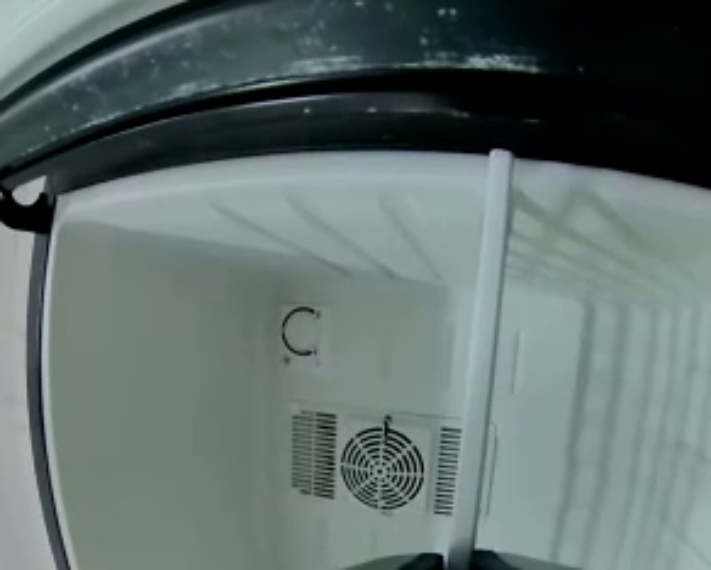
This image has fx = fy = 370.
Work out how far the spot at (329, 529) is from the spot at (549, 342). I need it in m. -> about 0.269m
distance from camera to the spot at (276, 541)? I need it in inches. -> about 12.9in
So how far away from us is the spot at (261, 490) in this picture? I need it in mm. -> about 336mm
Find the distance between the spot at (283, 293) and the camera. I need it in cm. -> about 34.8cm
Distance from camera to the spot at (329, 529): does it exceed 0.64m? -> no
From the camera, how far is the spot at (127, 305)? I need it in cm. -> about 24.1cm
